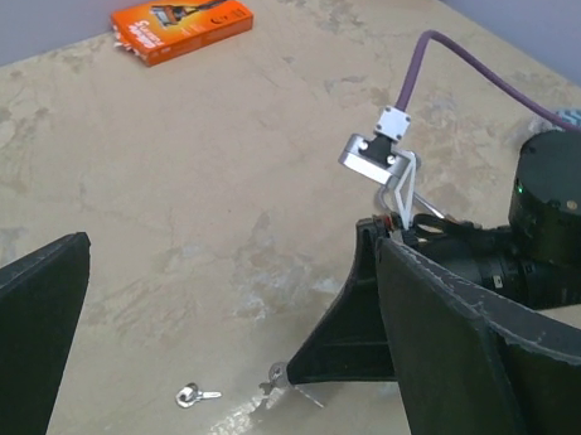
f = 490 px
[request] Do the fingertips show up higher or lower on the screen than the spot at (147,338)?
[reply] Higher.
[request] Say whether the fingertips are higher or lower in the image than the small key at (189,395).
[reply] Higher.
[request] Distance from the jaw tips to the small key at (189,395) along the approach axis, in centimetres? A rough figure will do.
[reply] About 4 centimetres.
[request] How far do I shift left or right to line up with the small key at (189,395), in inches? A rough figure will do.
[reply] 2 inches to the left.
